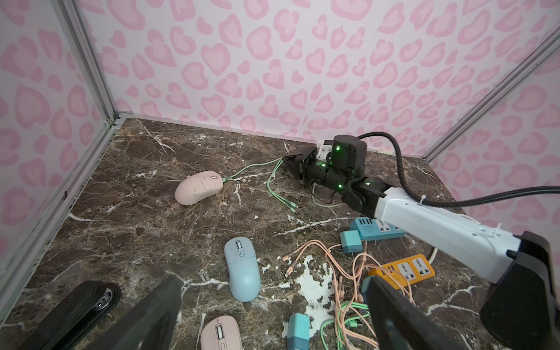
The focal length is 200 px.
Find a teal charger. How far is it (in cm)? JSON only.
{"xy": [298, 326], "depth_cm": 32.3}
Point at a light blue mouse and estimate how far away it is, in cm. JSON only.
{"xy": [243, 274], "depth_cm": 35.6}
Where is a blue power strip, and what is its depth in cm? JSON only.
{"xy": [374, 230], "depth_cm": 49.6}
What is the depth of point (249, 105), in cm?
62.2
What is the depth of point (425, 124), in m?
0.74
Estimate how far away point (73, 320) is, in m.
0.26
